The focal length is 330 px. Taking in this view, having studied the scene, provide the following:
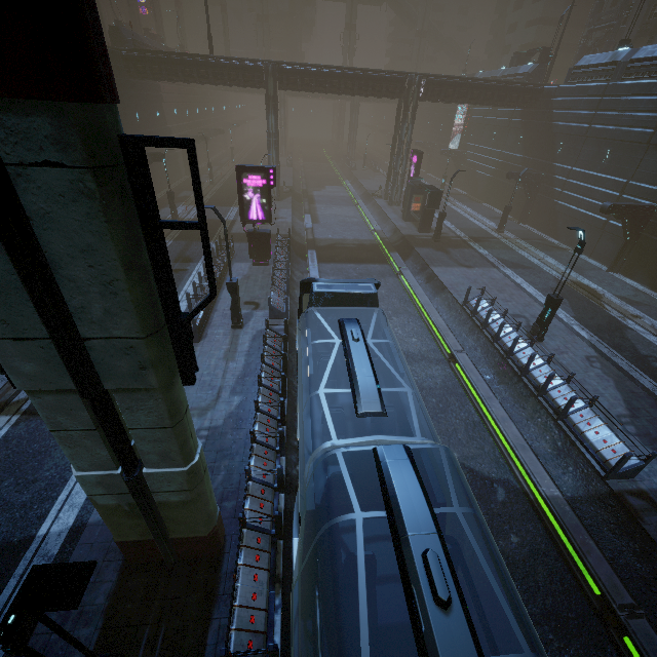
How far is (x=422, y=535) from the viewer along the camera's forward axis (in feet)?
12.6

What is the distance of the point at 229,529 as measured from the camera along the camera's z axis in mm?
8523

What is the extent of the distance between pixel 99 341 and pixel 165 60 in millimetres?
35589

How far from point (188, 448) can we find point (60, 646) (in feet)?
16.9

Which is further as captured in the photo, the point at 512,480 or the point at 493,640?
the point at 512,480

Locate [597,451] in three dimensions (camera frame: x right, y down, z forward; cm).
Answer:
(894, 407, 1090)

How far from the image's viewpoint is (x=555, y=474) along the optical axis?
37.2ft

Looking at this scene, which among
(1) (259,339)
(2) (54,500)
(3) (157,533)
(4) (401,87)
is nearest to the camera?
(3) (157,533)

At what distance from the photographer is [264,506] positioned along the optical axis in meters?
8.59

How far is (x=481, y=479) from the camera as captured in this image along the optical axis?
11297 mm

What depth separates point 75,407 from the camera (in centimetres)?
490

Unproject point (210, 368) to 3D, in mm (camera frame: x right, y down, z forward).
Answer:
(-4842, 1628, 13531)

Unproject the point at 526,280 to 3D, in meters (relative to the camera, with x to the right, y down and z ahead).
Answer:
(13.66, -3.30, 22.70)

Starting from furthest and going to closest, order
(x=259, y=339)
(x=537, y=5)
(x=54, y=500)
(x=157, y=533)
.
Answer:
(x=537, y=5), (x=259, y=339), (x=54, y=500), (x=157, y=533)

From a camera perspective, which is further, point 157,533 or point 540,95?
point 540,95

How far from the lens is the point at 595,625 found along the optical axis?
8203 millimetres

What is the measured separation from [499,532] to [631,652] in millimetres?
3275

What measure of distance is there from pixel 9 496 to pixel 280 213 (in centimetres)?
2912

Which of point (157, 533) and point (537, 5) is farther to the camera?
point (537, 5)

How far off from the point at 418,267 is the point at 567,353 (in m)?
11.8

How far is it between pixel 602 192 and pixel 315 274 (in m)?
24.0

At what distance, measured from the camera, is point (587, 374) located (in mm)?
14664

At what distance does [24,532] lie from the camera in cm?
819
